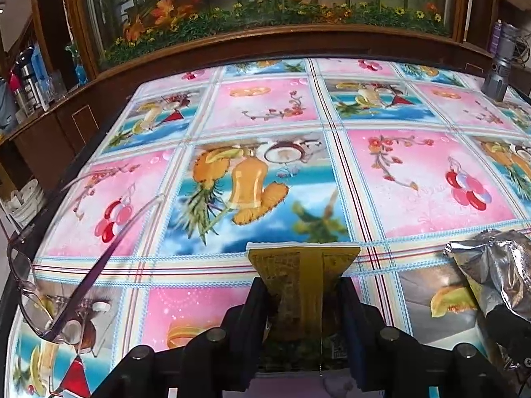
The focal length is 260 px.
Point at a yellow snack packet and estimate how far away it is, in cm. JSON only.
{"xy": [302, 262], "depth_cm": 10.9}
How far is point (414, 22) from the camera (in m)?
0.906
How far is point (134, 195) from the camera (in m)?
0.191
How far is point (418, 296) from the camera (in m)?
0.129
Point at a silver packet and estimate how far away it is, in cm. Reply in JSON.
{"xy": [514, 270], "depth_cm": 10.2}
